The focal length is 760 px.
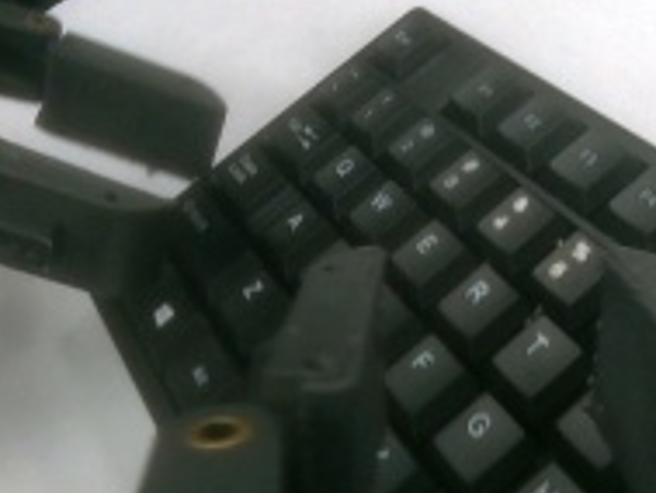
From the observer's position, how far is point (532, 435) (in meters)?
0.140

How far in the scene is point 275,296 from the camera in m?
0.183

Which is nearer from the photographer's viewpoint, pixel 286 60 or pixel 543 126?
pixel 543 126

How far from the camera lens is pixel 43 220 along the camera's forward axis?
0.481 feet

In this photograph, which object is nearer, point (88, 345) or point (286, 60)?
point (88, 345)

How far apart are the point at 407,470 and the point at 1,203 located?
9.0 centimetres

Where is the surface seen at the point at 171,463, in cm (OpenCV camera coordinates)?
(-1.3, 1.8, 6.6)

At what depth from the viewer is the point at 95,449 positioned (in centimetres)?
20.3

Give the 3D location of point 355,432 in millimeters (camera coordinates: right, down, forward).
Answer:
(3, 17, 70)

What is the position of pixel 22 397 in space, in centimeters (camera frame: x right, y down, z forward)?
(-8.5, 4.3, 22.5)

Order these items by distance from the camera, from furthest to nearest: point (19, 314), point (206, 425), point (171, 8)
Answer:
point (171, 8)
point (19, 314)
point (206, 425)

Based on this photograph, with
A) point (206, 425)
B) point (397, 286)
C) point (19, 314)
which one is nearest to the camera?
point (206, 425)

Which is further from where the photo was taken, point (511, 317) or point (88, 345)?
point (88, 345)

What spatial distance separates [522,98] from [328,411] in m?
0.139

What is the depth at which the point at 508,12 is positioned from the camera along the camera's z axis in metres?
0.242

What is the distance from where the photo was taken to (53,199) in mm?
141

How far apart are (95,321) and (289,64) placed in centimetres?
11.0

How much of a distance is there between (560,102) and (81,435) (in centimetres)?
15.1

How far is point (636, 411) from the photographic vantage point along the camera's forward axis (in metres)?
0.085

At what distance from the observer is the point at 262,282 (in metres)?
0.188

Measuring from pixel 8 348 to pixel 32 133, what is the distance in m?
0.101

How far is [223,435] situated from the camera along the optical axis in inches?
2.78
